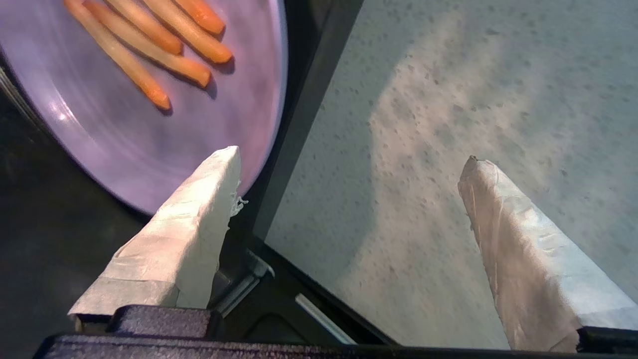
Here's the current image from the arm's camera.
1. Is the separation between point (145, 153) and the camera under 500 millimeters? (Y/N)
Y
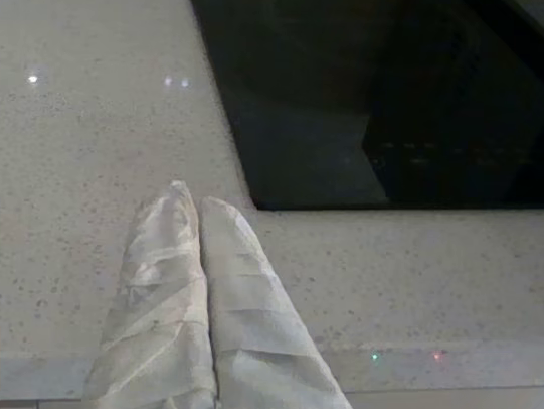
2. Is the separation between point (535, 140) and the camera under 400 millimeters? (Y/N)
N
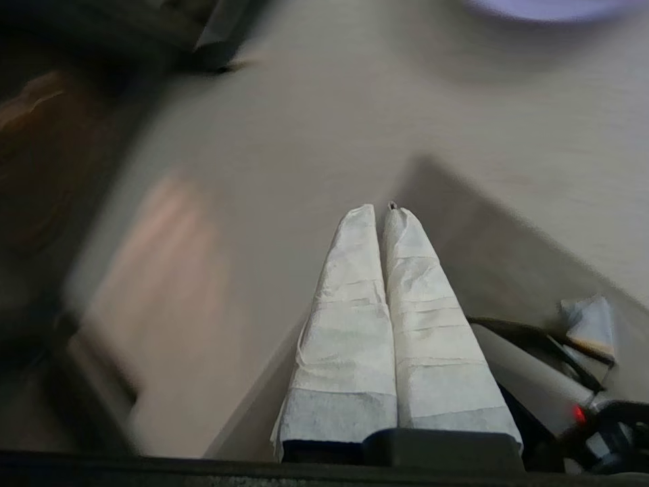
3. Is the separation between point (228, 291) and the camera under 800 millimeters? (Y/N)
Y
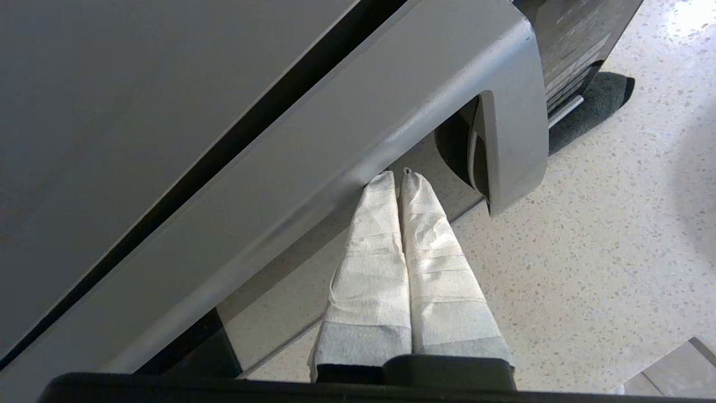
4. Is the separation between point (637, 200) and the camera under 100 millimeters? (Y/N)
N
